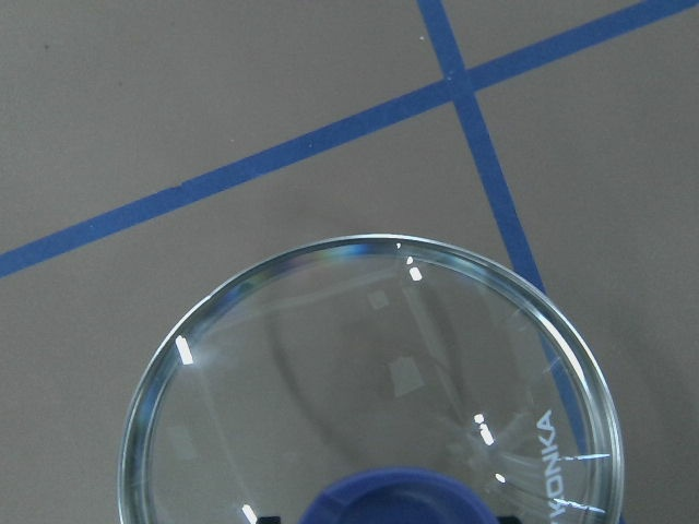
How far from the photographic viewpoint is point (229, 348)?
0.216 m

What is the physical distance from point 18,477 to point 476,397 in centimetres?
22.6

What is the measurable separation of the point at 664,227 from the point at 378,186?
0.131 meters

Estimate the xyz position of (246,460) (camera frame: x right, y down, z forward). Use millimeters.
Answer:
(-45, 85, 220)

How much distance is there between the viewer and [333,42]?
22.4cm

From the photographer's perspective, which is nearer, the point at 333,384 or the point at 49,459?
the point at 333,384

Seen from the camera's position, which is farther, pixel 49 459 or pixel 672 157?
pixel 49 459

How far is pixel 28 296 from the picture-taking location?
238mm

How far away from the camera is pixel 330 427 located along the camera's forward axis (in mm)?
222

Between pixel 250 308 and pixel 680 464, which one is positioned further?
pixel 680 464

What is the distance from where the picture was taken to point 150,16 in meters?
0.224

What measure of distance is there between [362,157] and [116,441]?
0.180 m

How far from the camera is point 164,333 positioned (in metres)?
0.240

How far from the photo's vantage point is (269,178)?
23.0 cm

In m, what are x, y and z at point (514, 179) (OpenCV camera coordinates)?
(0.075, -0.038, 0.229)

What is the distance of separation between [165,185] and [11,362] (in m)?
0.115

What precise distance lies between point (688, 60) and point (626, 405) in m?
0.158

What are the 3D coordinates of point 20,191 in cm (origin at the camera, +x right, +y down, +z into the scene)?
(-15.2, -3.4, 23.3)

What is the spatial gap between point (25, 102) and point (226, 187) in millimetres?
99

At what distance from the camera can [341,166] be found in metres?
0.229

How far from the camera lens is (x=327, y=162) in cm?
22.9
